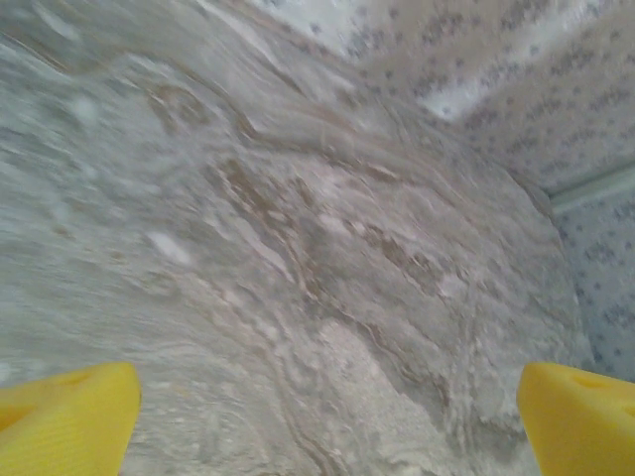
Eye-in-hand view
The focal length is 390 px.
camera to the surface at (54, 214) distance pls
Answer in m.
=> Roughly 0.23 m from the viewpoint.
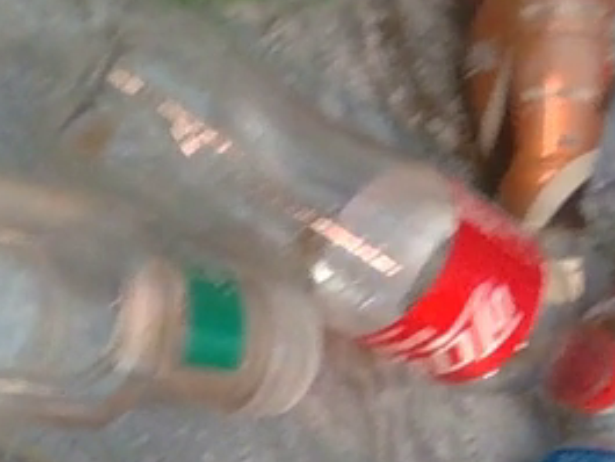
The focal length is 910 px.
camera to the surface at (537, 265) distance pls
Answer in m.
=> Roughly 0.31 m from the viewpoint.
